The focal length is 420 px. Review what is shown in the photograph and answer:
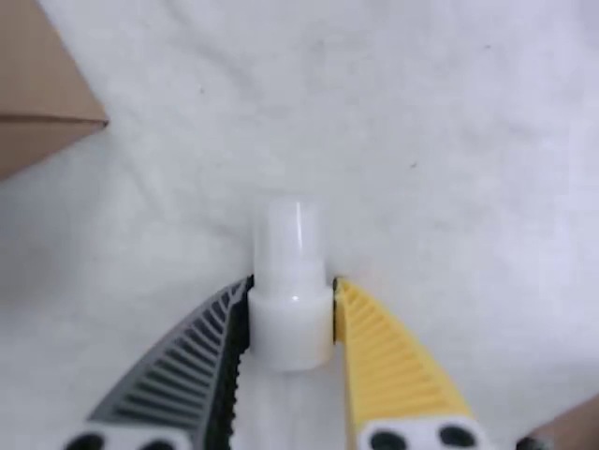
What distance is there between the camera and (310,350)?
0.414 feet

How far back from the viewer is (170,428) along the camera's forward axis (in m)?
0.077

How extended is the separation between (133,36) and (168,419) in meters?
0.117

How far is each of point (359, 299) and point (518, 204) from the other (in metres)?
0.069

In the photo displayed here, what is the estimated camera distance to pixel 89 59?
0.455 ft

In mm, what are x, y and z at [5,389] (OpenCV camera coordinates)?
(-116, 64, 165)

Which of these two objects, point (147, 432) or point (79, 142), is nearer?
point (147, 432)

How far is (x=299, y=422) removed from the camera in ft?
0.523

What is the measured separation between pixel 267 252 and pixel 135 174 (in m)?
0.056

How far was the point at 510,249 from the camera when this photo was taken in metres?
0.149

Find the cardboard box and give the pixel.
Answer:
(37,104)

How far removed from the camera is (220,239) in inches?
5.95

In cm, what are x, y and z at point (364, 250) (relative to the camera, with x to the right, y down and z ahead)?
(2.2, 0.9, 14.9)

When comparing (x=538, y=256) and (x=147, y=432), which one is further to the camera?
(x=538, y=256)

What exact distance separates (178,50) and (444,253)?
113 millimetres

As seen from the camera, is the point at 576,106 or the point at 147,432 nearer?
the point at 147,432

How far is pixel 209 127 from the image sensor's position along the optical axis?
141 mm

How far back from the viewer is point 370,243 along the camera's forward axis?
0.486 feet
